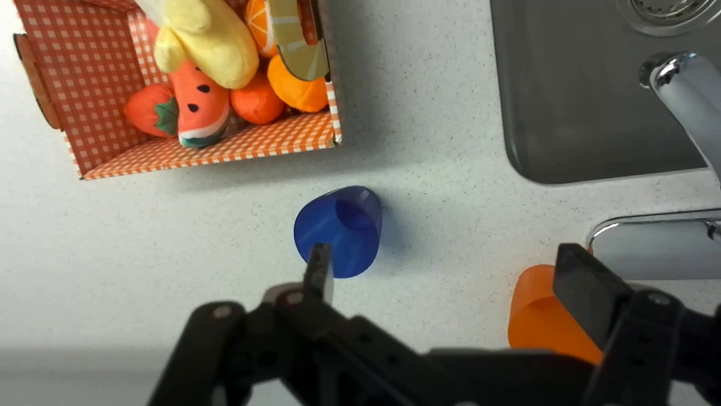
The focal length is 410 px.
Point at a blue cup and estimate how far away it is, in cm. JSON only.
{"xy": [339, 219], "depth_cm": 42.7}
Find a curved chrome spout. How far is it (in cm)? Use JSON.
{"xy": [679, 74], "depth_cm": 20.5}
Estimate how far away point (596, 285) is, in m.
0.131
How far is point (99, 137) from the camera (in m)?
0.399
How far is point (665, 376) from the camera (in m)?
0.080
